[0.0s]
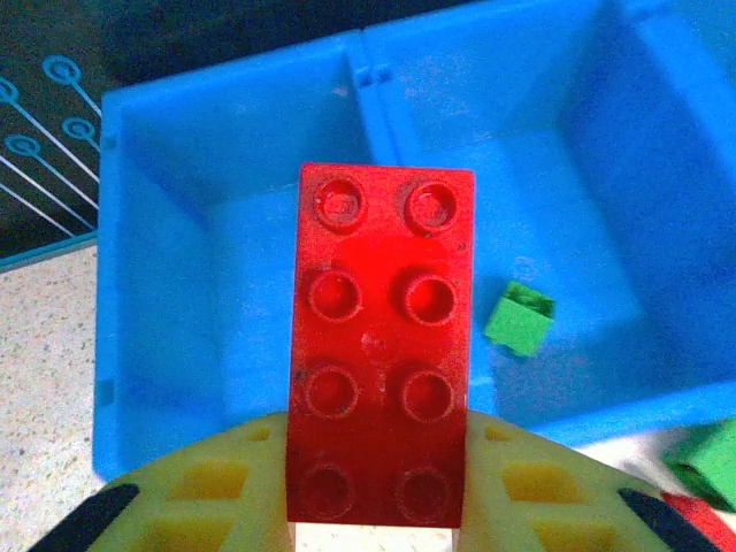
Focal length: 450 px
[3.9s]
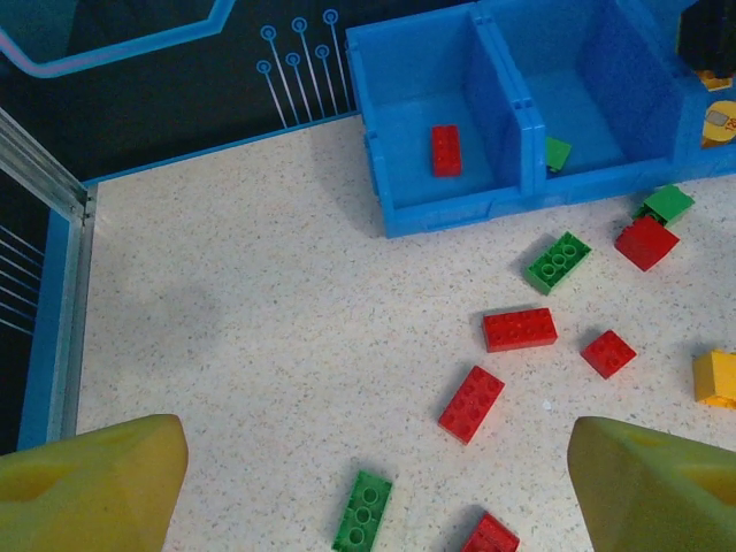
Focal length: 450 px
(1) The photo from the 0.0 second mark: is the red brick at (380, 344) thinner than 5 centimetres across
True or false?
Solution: true
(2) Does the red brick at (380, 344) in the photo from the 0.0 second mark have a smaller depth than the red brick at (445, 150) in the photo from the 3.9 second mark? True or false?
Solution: true
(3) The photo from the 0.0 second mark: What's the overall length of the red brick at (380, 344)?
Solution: 6.1 centimetres
